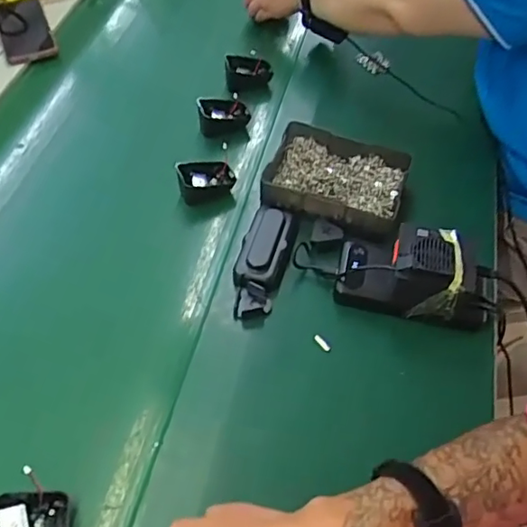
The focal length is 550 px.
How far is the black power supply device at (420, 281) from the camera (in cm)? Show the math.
Edges: (339, 257), (484, 284)
Actual size ≈ 15.2 cm
Apparent size = √((484 − 339)² + (284 − 257)²) = 147 px
Distance = focal length × actual size / apparent size = 550 × 15.2 / 147 = 56.9 cm
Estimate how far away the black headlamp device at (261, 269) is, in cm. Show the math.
Edges: (280, 209), (241, 319)
Actual size ≈ 12.9 cm
Apparent size = √((280 − 241)² + (319 − 209)²) = 117 px
Distance = focal length × actual size / apparent size = 550 × 12.9 / 117 = 60.6 cm
